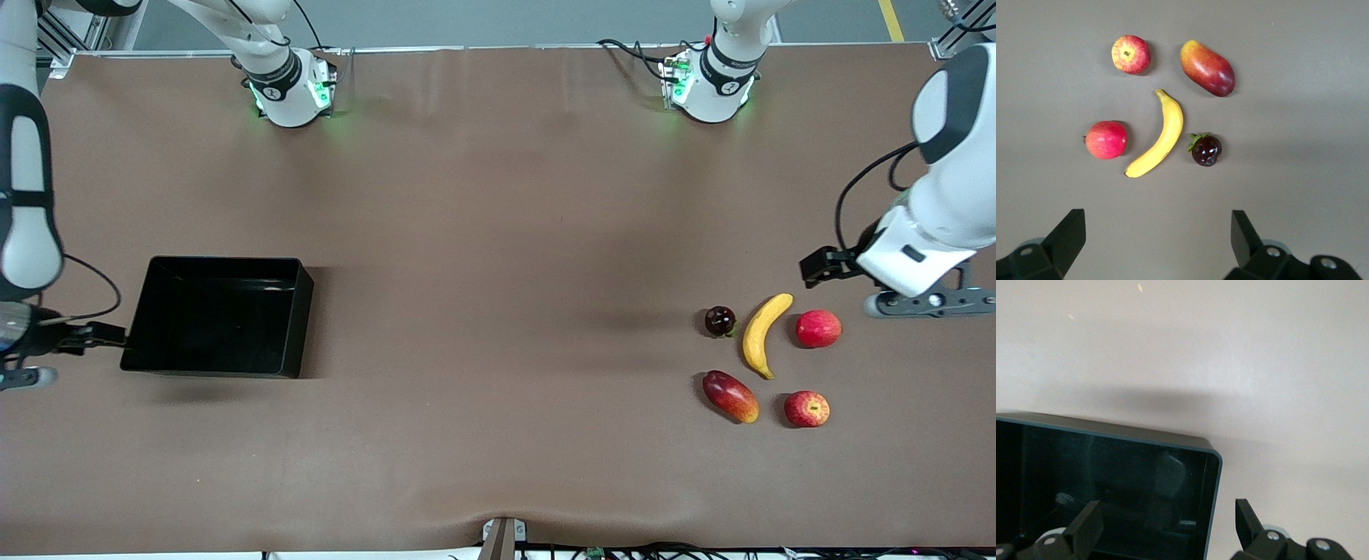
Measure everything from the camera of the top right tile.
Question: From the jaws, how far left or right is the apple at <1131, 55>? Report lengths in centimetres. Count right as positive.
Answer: -6.5

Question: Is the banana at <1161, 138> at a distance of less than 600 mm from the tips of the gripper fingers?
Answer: Yep.

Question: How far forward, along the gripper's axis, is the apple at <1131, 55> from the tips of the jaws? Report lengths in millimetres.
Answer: 287

